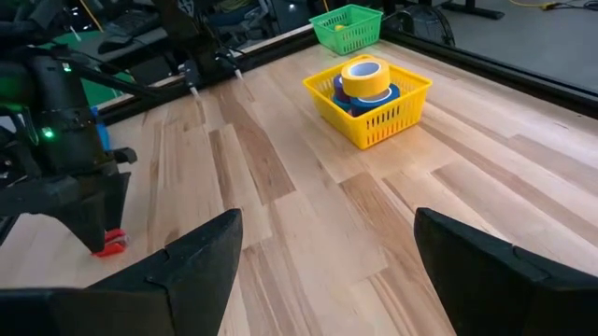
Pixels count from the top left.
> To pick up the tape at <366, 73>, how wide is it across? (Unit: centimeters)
About 5.7 centimeters, judging by the image.
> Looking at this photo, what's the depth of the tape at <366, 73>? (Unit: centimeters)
The camera is 39.1 centimeters from the tape at <366, 73>.
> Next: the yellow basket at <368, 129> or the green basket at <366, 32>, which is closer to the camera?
The nearer one is the yellow basket.
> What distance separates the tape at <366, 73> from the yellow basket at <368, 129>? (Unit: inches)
Around 3.3 inches.
